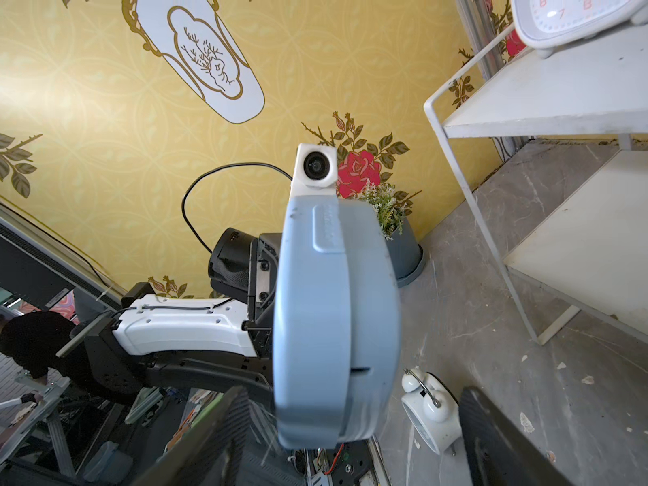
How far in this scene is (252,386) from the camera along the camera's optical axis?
34.8cm

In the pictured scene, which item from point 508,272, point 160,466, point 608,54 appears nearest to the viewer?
point 160,466

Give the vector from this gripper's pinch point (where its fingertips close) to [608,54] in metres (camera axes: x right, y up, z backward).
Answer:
(0.167, 0.160, -0.059)

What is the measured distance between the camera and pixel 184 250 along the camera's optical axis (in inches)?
26.37

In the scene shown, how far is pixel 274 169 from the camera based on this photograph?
25.62 inches

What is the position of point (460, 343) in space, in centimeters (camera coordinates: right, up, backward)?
(23.2, -15.8, -44.1)

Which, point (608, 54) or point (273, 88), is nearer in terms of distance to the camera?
point (608, 54)

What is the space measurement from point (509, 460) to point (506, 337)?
1.392 feet

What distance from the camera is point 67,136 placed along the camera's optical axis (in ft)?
1.854

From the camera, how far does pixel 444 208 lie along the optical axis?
777 mm

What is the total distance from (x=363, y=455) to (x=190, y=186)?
0.589 m

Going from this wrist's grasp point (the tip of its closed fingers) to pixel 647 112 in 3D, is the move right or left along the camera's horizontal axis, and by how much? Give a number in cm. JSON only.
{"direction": "right", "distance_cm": 13.3}

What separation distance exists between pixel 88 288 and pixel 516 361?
0.810 m

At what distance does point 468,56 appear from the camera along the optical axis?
674 millimetres

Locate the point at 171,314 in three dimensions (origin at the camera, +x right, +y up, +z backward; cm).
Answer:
(-17.2, -7.7, -32.9)

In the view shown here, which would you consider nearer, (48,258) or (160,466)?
(160,466)

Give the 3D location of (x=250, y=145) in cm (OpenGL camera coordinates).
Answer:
(-16.0, 20.5, -63.4)

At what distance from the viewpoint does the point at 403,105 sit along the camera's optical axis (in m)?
0.676

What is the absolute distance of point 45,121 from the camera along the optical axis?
0.552 m

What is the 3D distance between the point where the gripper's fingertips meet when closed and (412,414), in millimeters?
344

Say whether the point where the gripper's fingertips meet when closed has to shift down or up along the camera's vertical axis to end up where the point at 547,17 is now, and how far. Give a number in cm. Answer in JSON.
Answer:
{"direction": "up", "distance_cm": 20.5}

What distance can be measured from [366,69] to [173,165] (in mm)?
477

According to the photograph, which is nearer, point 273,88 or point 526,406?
point 526,406

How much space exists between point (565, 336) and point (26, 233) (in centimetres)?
93.5

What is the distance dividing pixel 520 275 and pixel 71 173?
0.788 meters

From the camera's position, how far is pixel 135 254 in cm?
65.1

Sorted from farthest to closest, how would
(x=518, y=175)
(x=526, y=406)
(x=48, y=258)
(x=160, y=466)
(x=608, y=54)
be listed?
(x=518, y=175) > (x=48, y=258) > (x=526, y=406) > (x=608, y=54) > (x=160, y=466)
